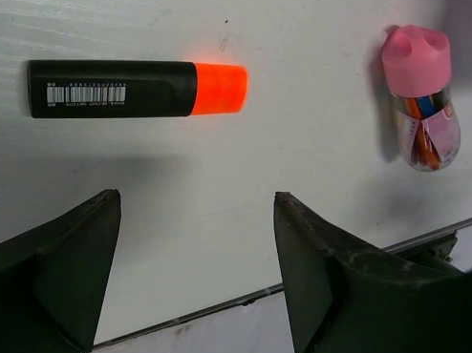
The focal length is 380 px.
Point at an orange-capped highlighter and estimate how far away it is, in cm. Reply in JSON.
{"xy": [138, 89], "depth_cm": 16.7}
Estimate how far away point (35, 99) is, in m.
0.149
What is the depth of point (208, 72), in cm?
18.5
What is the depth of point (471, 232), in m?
0.615
